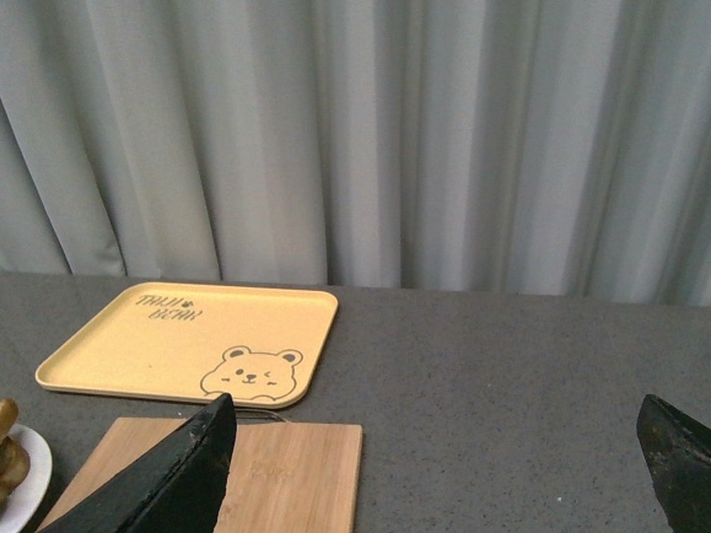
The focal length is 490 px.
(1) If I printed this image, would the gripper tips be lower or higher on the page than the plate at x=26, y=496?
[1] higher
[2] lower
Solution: [1]
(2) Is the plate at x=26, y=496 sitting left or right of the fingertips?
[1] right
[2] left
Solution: [2]
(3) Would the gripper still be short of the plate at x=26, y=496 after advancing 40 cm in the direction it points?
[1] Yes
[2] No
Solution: [2]
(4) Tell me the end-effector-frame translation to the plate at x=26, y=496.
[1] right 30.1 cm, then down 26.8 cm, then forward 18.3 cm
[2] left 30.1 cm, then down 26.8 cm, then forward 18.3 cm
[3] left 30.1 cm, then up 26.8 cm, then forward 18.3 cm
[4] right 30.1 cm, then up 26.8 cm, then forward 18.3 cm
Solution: [2]
